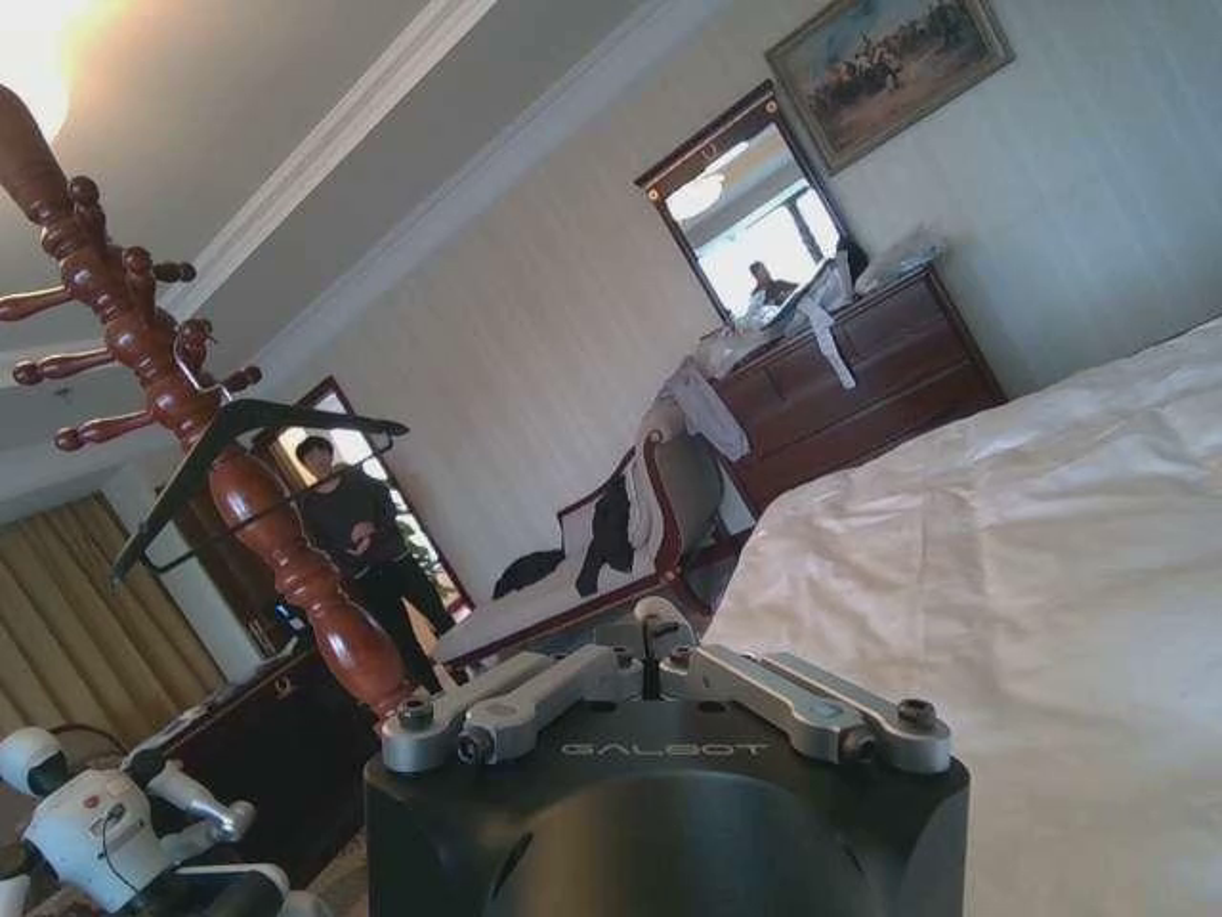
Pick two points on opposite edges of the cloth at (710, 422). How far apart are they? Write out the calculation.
Actual size ≈ 48.3 cm
Endpoints: (675, 373), (737, 460)
Size in the image = √((737 − 675)² + (460 − 373)²) = 107 px
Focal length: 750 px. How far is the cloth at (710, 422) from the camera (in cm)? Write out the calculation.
Distance from the camera = focal length × actual size / size in the image = 750 × 48.3 / 107 = 338.6 cm
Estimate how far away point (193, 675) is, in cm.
508.3
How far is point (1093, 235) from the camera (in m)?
3.017
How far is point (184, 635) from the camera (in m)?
5.169
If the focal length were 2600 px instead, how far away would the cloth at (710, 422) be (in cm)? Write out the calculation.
Distance from the camera = focal length × actual size / size in the image = 2600 × 48.3 / 107 = 1173.6 cm
